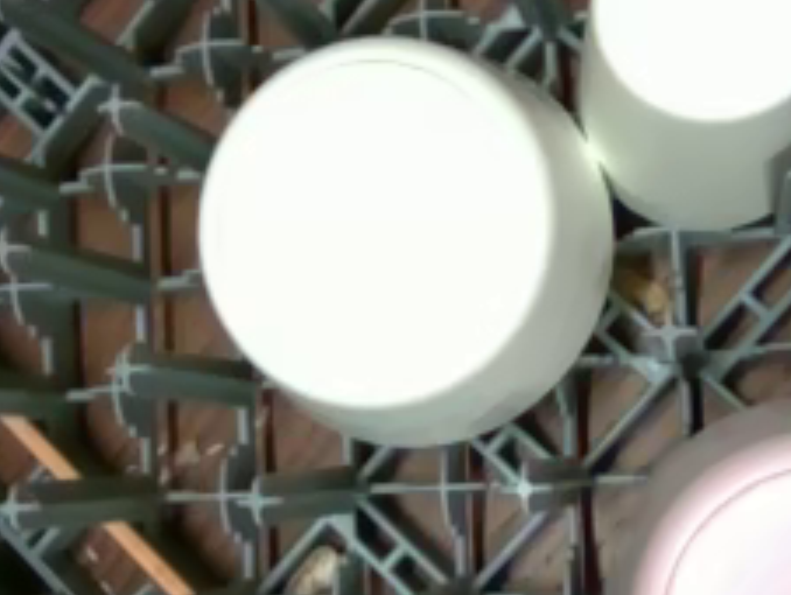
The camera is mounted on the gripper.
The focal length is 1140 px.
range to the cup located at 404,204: 29.5 cm
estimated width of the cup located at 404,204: 11.4 cm
